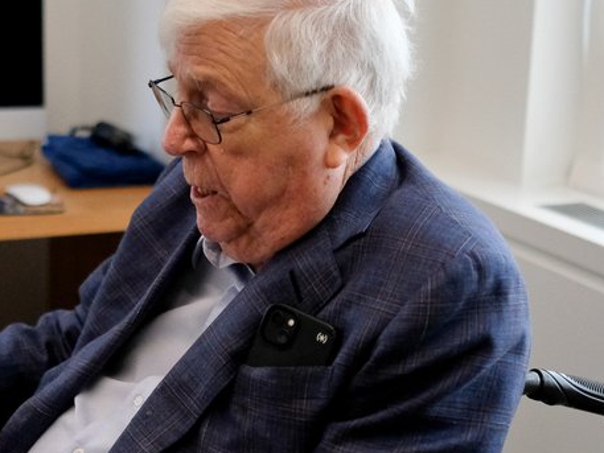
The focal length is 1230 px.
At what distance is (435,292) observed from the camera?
1.21 meters

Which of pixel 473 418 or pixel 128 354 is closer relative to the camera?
pixel 473 418

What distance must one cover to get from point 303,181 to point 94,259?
56.8 inches

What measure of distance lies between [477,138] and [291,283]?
3.61 ft

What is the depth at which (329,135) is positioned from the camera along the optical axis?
4.27ft

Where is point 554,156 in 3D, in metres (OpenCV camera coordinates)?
(0.45, -0.12, 2.22)

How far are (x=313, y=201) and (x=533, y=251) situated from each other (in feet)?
2.60

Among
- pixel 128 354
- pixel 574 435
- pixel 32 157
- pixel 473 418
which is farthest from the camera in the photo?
pixel 32 157

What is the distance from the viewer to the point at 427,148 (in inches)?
95.3

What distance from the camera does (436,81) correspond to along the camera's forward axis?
2.39 metres

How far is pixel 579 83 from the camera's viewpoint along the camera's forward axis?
2.20 meters

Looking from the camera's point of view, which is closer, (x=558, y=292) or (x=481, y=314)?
(x=481, y=314)

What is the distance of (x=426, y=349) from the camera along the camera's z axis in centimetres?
120

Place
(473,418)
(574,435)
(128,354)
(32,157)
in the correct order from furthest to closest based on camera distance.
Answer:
(32,157) > (574,435) > (128,354) > (473,418)

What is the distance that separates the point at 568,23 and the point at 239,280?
986 millimetres

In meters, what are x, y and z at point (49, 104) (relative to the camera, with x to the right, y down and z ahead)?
(-0.64, -0.31, 3.09)

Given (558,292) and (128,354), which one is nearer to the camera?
(128,354)

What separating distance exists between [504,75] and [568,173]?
0.68ft

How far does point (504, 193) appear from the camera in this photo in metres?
2.16

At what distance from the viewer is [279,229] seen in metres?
1.33

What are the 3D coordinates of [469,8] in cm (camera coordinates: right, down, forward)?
(31, -41, 232)

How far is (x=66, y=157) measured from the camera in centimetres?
258

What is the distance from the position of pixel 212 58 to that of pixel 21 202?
1.17 metres
